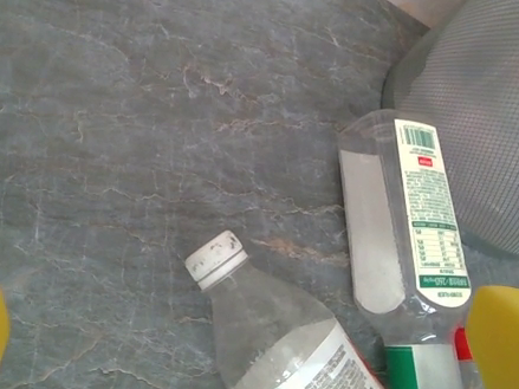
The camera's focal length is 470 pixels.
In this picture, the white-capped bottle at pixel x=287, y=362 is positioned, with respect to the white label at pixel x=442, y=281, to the left.
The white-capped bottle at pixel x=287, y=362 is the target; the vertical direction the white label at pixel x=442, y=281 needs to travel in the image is down.
